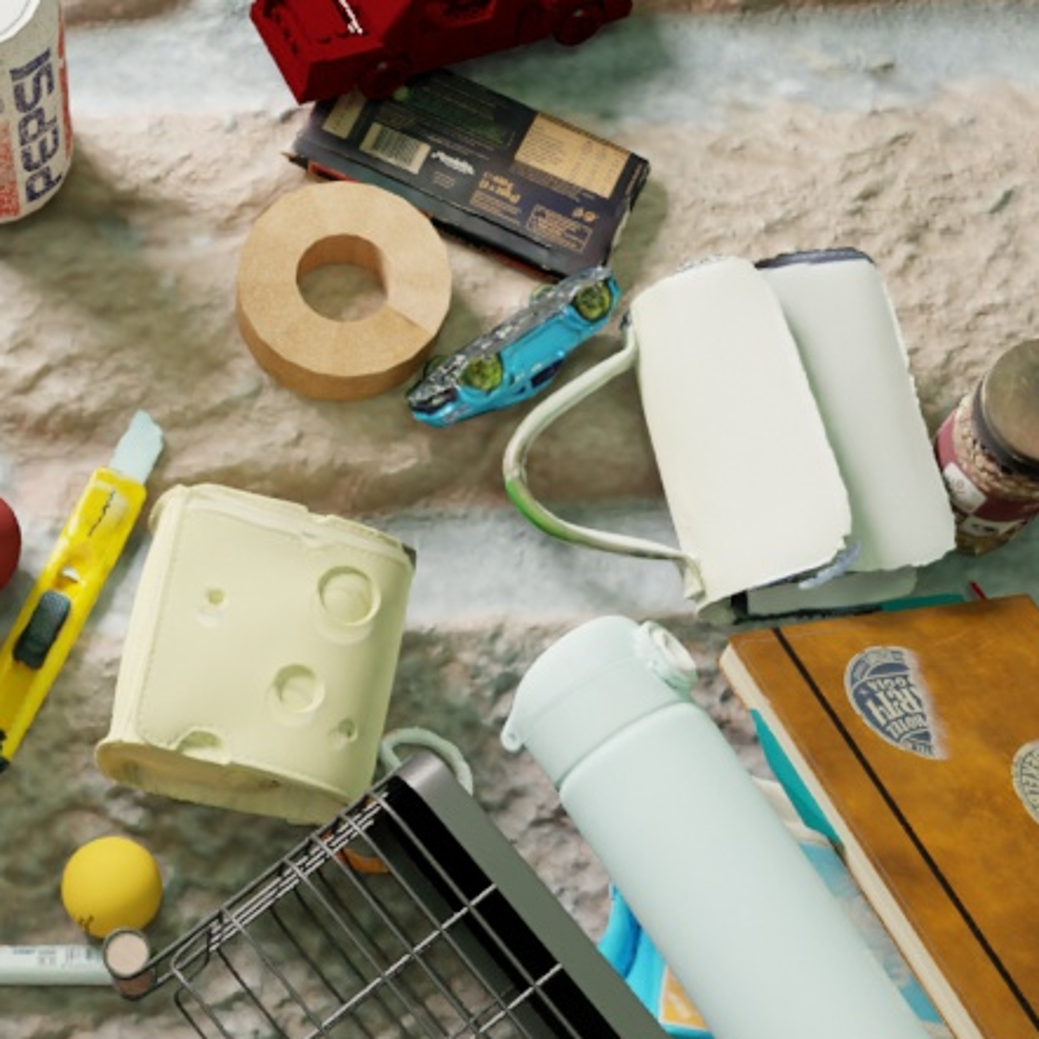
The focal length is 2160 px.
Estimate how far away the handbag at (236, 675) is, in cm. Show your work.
Edge pixels: (296, 503), (223, 809)
Physical span ≈ 12.7 cm
Span in pixels = √((296 - 223)² + (809 - 503)²) = 315 px
Distance from the camera = focal length · physical span / span in pixels = 2160 · 12.7 / 315 = 87.1 cm
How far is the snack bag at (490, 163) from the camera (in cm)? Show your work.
Edge pixels: (309, 109), (615, 244)
Physical span ≈ 15.2 cm
Span in pixels = √((615 - 309)² + (244 - 109)²) = 334 px
Distance from the camera = focal length · physical span / span in pixels = 2160 · 15.2 / 334 = 98.3 cm
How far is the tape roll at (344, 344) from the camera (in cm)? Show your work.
Edge pixels: (343, 182), (343, 401)
Physical span ≈ 9.7 cm
Span in pixels = 401 - 182 = 219 px
Distance from the camera = focal length · physical span / span in pixels = 2160 · 9.7 / 219 = 95.7 cm
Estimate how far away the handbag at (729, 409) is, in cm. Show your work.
Edge pixels: (502, 479), (942, 479)
Physical span ≈ 18.6 cm
Span in pixels = 942 - 502 = 440 px
Distance from the camera = focal length · physical span / span in pixels = 2160 · 18.6 / 440 = 91.3 cm
